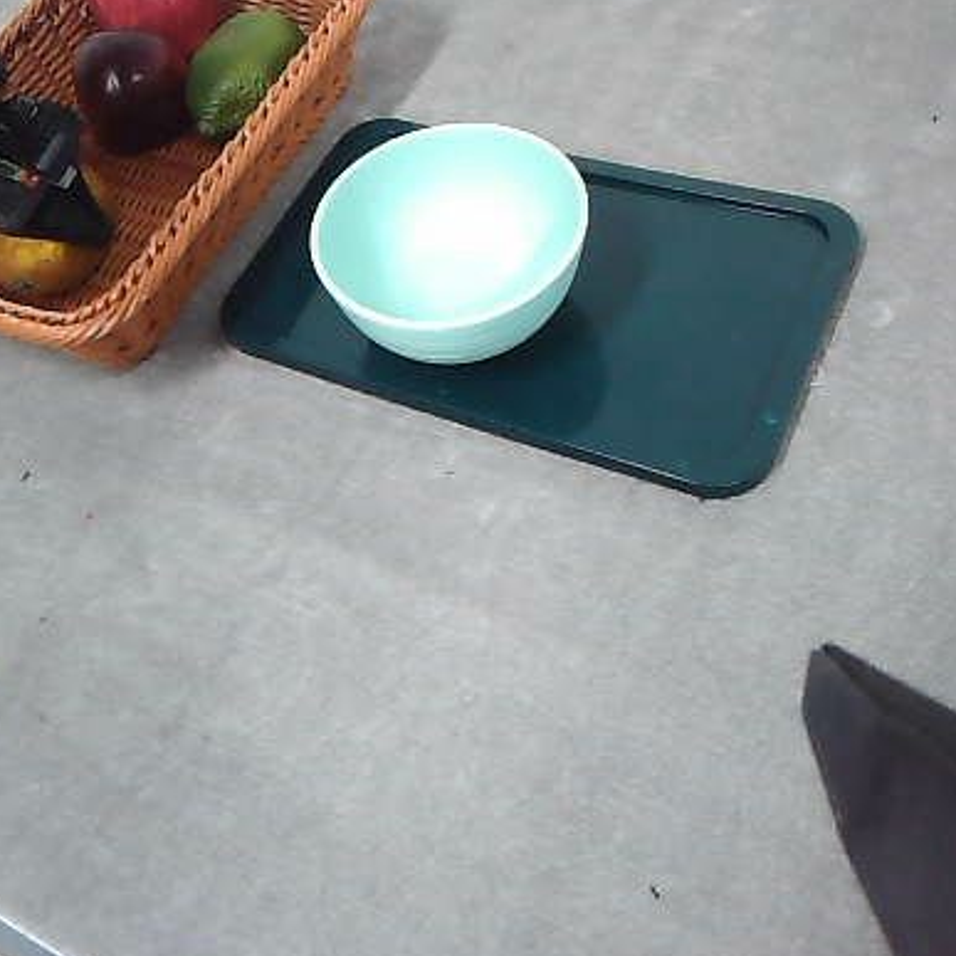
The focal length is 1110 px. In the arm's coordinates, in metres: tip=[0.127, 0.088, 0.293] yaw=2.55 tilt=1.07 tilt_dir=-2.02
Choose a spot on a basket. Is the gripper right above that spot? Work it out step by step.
Basket: at (179, 248)
Spot straight below the gripper: below the image
Error right in the image ~ -0.151 m
Error up in the image ~ 0.316 m
Image right, in the arm's axes = (cos(yaw), sin(yaw)) = (cos(2.55), sin(2.55)) = (-0.830, 0.558)
Image up, in the arm's axes = (-sin(yaw), cos(yaw)) = (-0.558, -0.830)
Move = error right * image right + error up * image up = -0.151 * (-0.830, 0.558) + 0.316 * (-0.558, -0.830) = (-0.051, -0.347) m
New position = tip + move = (0.127, 0.088) + (-0.051, -0.347) = (0.076, -0.259) m
Length of the move = sqrt((-0.051)**2 + (-0.347)**2) = 0.351 m
Lined up (within 0.02 m)? 0.351 >= 0.02, so no
